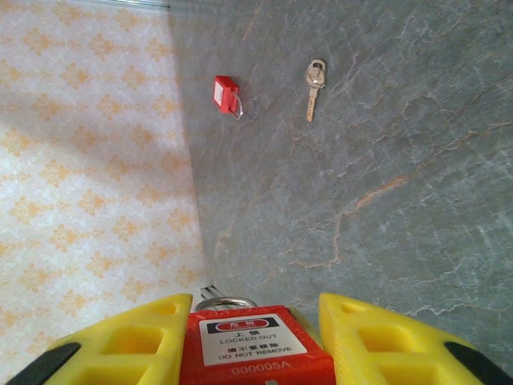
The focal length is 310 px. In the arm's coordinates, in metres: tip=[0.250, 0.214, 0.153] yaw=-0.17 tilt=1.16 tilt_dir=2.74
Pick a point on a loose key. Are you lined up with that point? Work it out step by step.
Loose key: at (313, 84)
Where the gripper would land if lowered vertically: (260, 307)
Error right in the picture ≈ -0.167 m (measured parallel to the ground, though from here the point appears right of the landing spot)
Error up in the picture ≈ 0.081 m
Picture right, in the arm's axes = (cos(yaw), sin(yaw)) = (cos(-0.17), sin(-0.17)) = (0.986, -0.169)
Picture up, in the arm's axes = (-sin(yaw), cos(yaw)) = (0.169, 0.986)
Move = error right * picture right + error up * picture up = -0.167 * (0.986, -0.169) + 0.081 * (0.169, 0.986) = (-0.151, 0.108) m
New position = tip + move = (0.250, 0.214) + (-0.151, 0.108) = (0.099, 0.322) m
Length of the move = sqrt((-0.151)^2 + 0.108^2) = 0.186 m
Lined up (within 0.02 m)? 0.186 >= 0.02, so no
